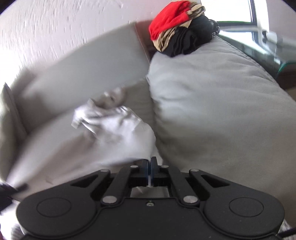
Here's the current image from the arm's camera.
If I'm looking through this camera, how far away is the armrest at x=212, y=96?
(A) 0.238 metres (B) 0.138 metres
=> (A)
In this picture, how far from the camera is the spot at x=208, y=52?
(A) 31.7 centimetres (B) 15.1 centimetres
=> (A)
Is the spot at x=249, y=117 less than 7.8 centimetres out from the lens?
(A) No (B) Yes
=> (A)
